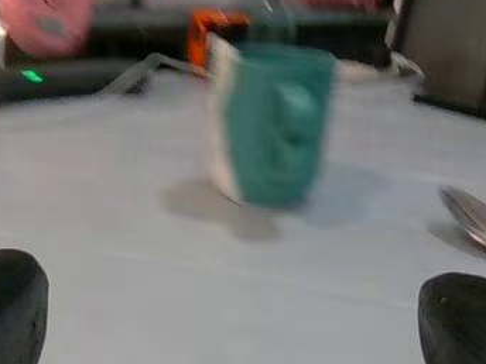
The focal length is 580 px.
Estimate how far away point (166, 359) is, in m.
0.237
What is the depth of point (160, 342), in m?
0.247
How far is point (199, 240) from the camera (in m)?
0.335
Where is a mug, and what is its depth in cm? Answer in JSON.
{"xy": [270, 100], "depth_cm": 32.3}
